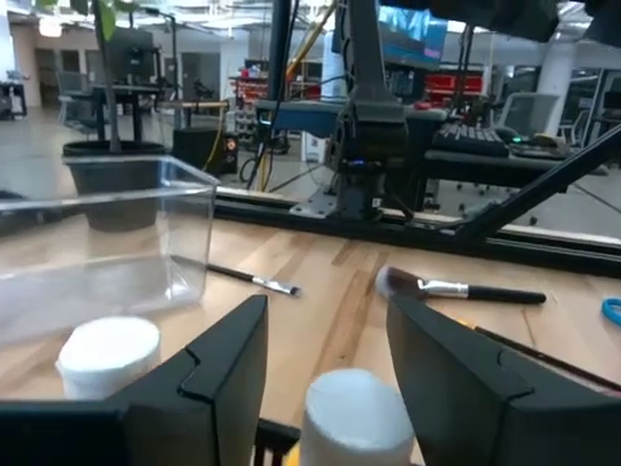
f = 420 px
Prompt: Along the camera's depth axis, how much farther is the spot at pixel 188,109 than the spot at pixel 524,104 in meters?
Response: ~1.39 meters

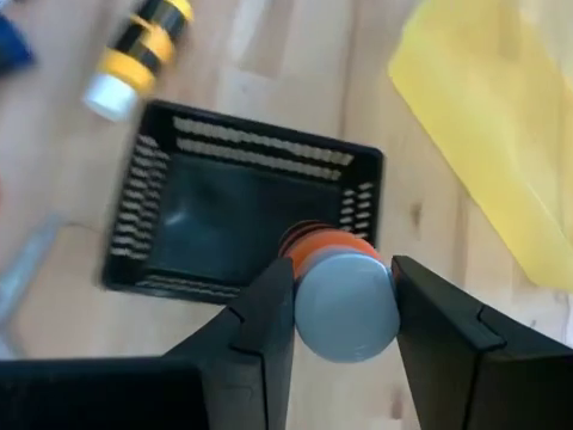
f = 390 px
Prompt: Along the camera's depth axis, how much farther is the basket at pixel 239,221 than the spot at pixel 426,341 in meters?
Response: ~0.20 meters

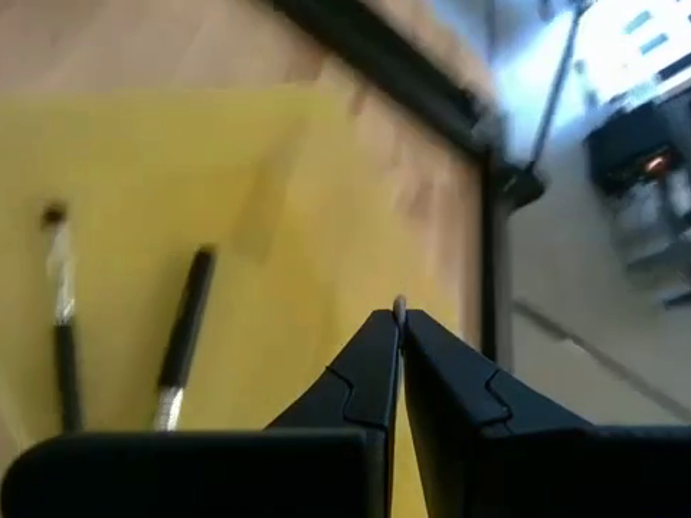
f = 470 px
Prompt: Along the camera's depth axis, how much farther is the spot at pixel 285,76 than the yellow bin at pixel 121,202 in meters?
Response: ~0.11 meters

